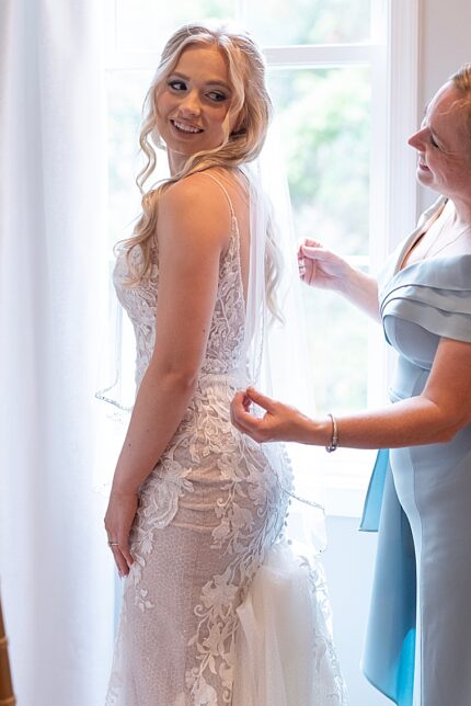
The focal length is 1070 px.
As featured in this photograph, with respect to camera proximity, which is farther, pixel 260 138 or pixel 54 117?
pixel 54 117

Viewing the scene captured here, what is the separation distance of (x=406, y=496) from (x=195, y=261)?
1.86 feet

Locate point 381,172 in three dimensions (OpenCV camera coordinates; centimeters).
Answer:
(34, -42, 246)

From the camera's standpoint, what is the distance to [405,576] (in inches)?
80.9

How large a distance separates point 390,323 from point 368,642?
2.13 feet

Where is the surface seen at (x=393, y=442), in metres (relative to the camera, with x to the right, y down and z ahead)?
(0.26, 0.15, 1.76)

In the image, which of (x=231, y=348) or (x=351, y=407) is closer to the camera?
(x=231, y=348)

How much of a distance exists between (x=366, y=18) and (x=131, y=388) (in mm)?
1048

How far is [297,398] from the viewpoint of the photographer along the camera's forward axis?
204 cm

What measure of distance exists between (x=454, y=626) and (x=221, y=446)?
506mm

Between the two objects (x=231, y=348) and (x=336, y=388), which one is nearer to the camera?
(x=231, y=348)

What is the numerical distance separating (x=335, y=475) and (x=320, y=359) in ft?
0.99

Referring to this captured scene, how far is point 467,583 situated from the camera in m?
1.83

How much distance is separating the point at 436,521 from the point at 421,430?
22 cm

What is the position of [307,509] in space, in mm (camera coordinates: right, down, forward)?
(142, 308, 2115)

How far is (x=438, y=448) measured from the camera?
186cm

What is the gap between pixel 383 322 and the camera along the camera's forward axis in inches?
75.7

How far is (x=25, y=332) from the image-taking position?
2.53 meters

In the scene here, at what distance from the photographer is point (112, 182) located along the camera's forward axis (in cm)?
274

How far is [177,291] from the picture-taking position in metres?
1.84

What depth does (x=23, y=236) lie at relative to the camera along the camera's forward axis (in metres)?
2.52
